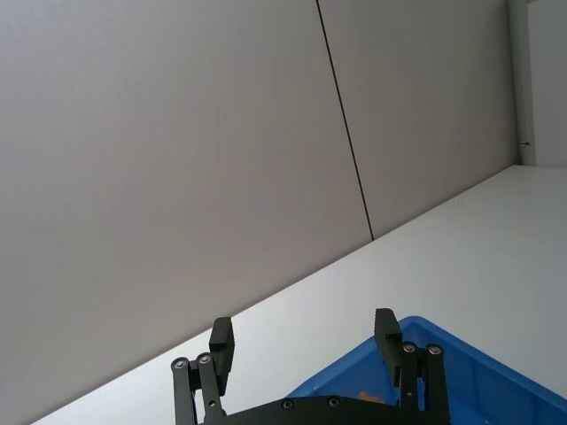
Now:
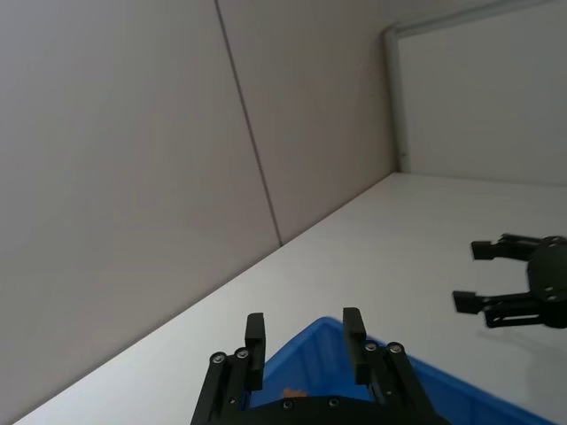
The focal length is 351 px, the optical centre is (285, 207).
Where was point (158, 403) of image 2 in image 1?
[232, 383]
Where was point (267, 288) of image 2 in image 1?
[352, 282]
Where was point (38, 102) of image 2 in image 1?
[142, 88]
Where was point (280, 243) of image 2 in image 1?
[372, 237]
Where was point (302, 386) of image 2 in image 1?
[381, 392]
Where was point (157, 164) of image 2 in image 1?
[246, 148]
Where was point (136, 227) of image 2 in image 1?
[224, 210]
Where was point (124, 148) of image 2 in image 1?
[215, 131]
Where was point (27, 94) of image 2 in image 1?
[134, 81]
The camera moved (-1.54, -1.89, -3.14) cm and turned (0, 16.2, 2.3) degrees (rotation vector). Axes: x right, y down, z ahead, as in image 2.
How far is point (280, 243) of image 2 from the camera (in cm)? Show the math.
Same point in image 1: (372, 237)
Lens distortion: small
With the camera's turn undone = (372, 237) rotated by (0, -16.2, -2.3) degrees = (272, 235)
Parallax in x = 272 - 280 = -8 px, too small to triangulate
Depth ≈ 71.0 cm
